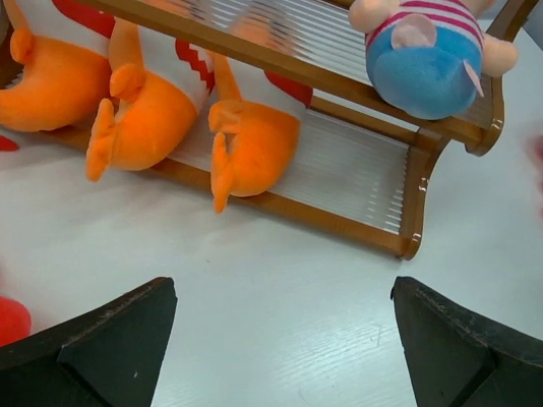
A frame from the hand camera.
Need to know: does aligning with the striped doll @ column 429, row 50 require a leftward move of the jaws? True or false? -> False
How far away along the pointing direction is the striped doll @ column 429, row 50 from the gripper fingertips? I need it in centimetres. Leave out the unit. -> 18.7
